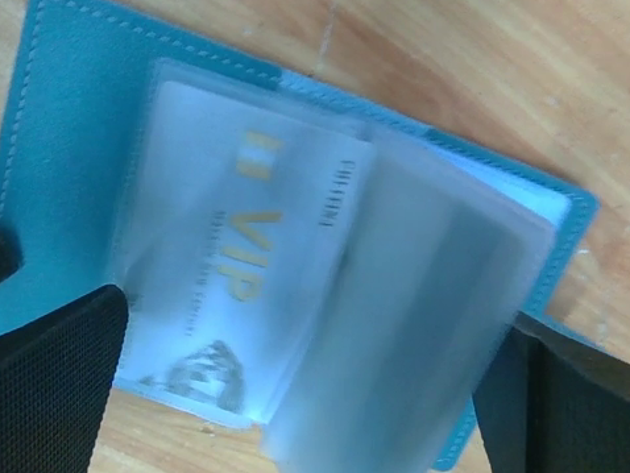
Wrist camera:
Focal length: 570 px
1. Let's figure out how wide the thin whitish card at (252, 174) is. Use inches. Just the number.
2.1
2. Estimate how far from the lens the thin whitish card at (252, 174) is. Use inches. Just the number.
5.6
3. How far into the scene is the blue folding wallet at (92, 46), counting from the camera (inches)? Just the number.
5.3
